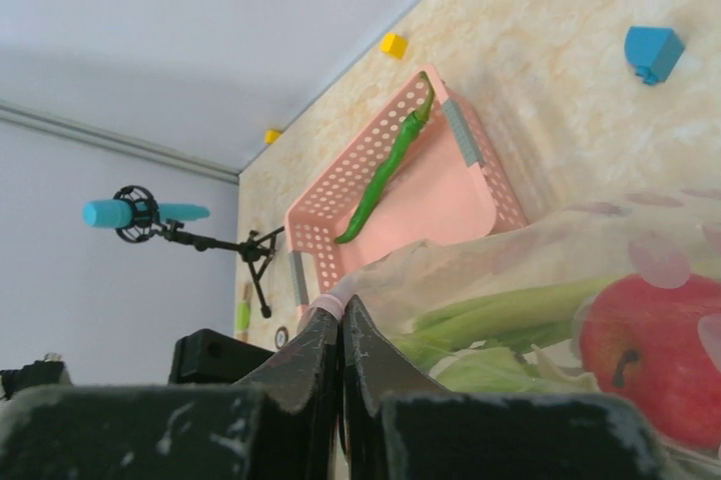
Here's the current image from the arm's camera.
The blue block seen at [652, 42] has a depth from the camera of 32 cm.
In reality, the blue block seen at [652, 42] is 4 cm wide.
